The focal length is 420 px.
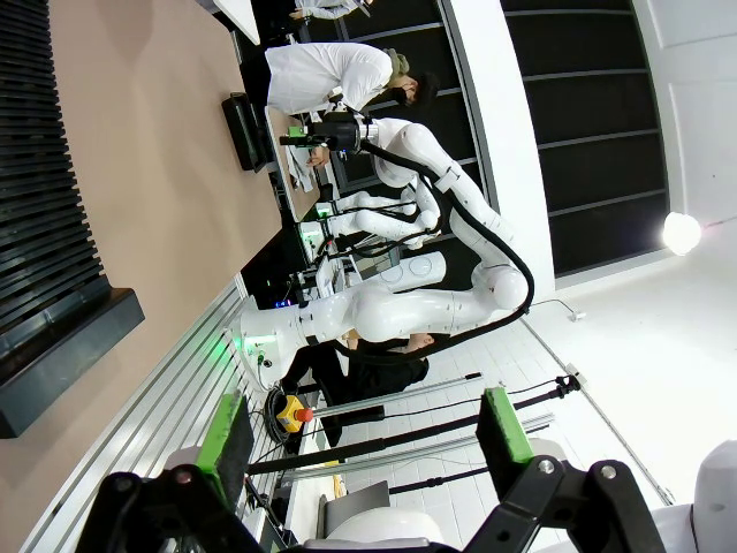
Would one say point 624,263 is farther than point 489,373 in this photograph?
Yes

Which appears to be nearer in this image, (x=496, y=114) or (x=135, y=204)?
(x=135, y=204)

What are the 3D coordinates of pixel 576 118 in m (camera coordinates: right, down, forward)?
(2.708, -2.140, 4.659)

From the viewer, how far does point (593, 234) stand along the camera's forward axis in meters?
5.188

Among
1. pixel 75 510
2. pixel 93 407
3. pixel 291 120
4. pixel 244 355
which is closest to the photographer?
pixel 93 407

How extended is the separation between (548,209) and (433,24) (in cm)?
277.5

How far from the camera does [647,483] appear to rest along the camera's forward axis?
222.5 cm

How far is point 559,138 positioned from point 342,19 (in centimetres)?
310.0

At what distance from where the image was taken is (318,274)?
221.5 cm

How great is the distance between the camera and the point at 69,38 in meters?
0.292

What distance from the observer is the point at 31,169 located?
22.5cm

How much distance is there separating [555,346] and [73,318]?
4.568 meters

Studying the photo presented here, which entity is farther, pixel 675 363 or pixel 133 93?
pixel 675 363

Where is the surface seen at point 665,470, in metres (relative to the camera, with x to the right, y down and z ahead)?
(2.192, 1.383, 2.289)

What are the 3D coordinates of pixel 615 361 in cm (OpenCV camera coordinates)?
(247.8, 78.2, 361.7)

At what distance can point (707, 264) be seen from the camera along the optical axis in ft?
14.835

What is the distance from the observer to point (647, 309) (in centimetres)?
419.7

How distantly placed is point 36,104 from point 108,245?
6.30 inches

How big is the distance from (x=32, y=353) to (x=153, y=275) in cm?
24.8

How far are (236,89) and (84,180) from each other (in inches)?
28.60

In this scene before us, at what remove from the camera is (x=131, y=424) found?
1.689 ft

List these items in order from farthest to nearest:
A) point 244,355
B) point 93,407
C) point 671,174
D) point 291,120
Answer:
1. point 671,174
2. point 291,120
3. point 244,355
4. point 93,407

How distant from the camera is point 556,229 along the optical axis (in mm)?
5162
